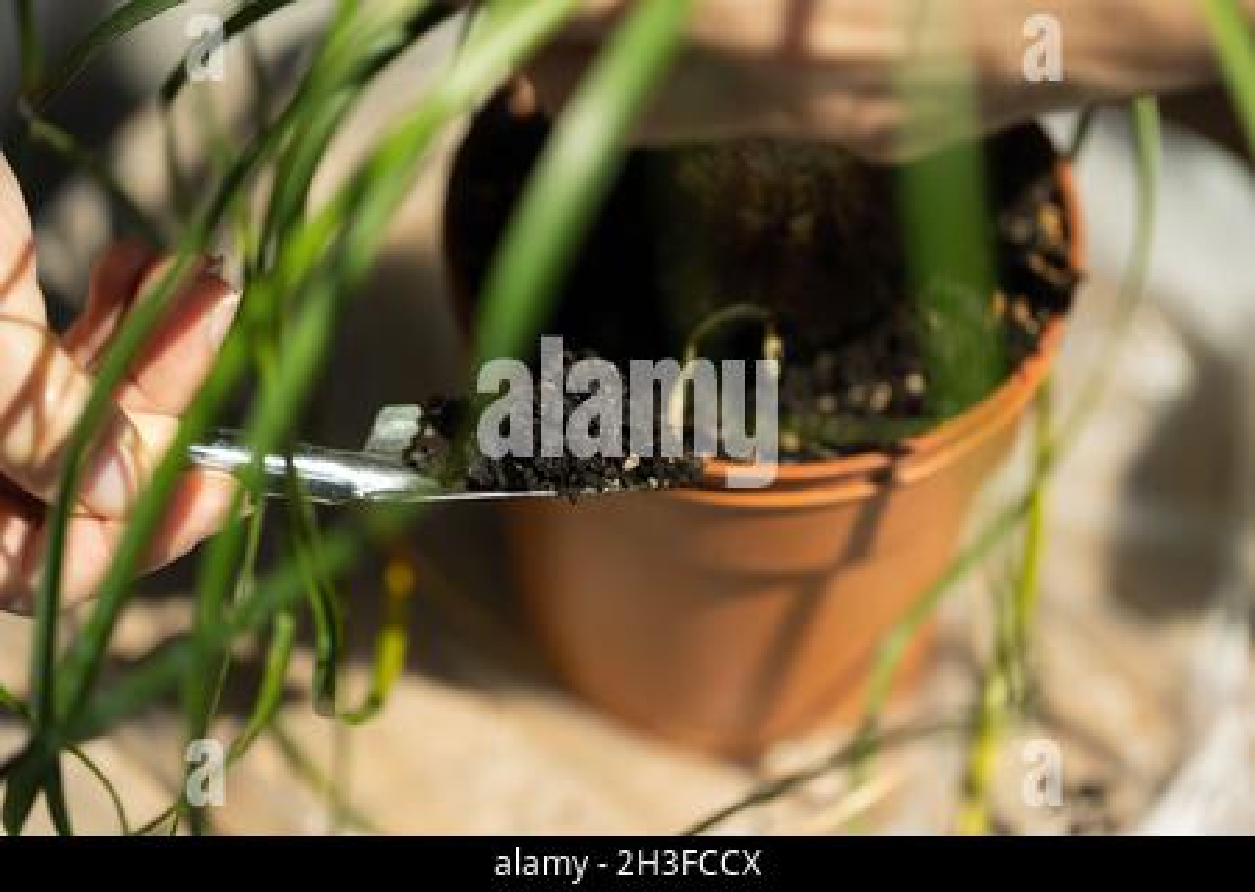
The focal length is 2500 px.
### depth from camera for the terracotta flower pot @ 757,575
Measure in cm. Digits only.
55.3

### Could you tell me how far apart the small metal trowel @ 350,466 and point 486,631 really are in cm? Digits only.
19.4

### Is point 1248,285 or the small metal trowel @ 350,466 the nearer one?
small metal trowel @ 350,466

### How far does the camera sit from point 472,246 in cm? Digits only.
54.6

